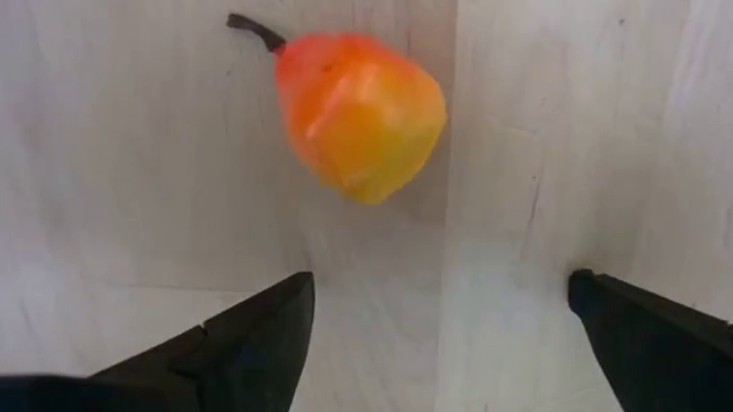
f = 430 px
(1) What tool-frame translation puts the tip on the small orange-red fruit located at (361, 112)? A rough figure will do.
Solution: Move 18 millimetres left, 46 millimetres up and 19 millimetres back.
